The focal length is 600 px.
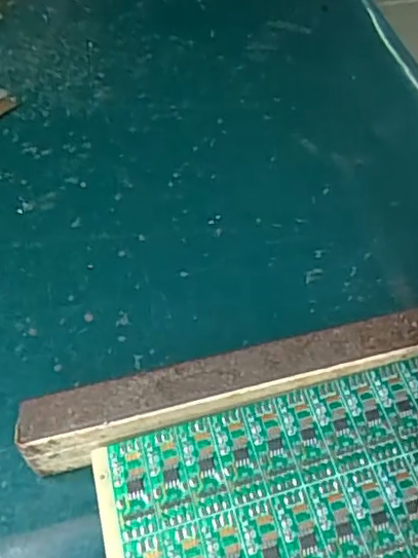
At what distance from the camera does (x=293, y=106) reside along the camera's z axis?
1.191ft

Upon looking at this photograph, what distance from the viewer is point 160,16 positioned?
43.0 centimetres

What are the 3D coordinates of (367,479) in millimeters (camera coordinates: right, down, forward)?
(52, 66, 194)

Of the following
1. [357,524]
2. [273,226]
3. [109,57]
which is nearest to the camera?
[357,524]

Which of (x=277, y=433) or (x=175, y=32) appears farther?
(x=175, y=32)

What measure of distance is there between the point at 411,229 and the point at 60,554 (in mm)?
208

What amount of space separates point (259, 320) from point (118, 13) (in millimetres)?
281

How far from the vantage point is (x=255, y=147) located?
1.106ft

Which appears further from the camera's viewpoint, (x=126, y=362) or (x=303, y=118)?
(x=303, y=118)

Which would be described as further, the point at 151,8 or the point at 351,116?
the point at 151,8

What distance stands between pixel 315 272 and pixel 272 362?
7.6cm

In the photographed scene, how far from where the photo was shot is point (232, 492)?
19.4 centimetres

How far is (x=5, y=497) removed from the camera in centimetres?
21.8

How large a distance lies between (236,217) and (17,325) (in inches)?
4.55

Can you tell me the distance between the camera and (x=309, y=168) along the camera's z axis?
12.80 inches

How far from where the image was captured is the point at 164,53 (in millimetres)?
402

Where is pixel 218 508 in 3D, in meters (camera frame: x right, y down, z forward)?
(0.003, 0.073, 0.191)

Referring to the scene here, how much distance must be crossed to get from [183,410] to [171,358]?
0.153 feet

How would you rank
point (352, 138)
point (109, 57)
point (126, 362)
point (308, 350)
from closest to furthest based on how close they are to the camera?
point (308, 350)
point (126, 362)
point (352, 138)
point (109, 57)

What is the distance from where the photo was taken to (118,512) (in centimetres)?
19.3

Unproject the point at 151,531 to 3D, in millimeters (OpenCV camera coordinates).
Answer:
(-18, 79, 189)

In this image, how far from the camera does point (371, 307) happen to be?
0.863 feet

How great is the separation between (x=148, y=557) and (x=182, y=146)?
0.223 metres
